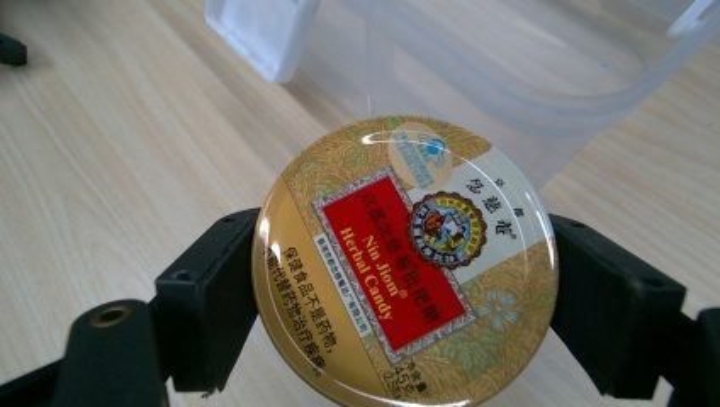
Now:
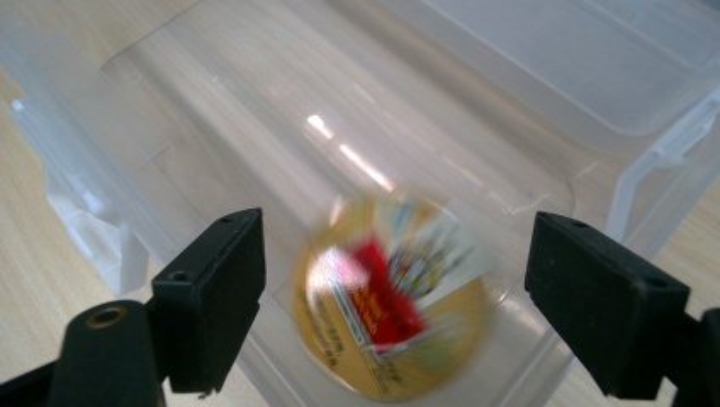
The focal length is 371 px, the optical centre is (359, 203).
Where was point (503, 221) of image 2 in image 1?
[581, 84]
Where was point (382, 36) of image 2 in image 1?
out of view
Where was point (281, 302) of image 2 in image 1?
hidden
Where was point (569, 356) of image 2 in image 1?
[648, 187]
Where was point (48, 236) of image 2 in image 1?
[175, 86]
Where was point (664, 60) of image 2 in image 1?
out of view
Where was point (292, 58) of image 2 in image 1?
out of view
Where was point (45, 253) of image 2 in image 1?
[173, 98]
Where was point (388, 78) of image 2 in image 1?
out of view
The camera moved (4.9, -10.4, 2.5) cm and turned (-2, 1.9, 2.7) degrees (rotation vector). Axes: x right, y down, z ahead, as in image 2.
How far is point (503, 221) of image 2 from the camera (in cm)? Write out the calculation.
Match in image 1: (581, 84)
Lens distortion: small
With the camera's turn undone = (581, 84) rotated by (2, -1.9, -2.7) degrees = (561, 62)
Shift in y = 62 − 221 = -159 px
Pixels from centre = 62 − 203 = -141 px
Depth = (focal length × move down − pixels from centre × move ahead) / shift = (371 × (-10.4) − (-141) × 2.5) / (-159) = (-3858.4 − (-352.5)) / (-159) = -3505.9 / (-159) = 22.0 cm
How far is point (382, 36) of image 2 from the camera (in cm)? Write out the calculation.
Match in image 1: out of view, so can't triangulate
Depth ≈ 27.1 cm
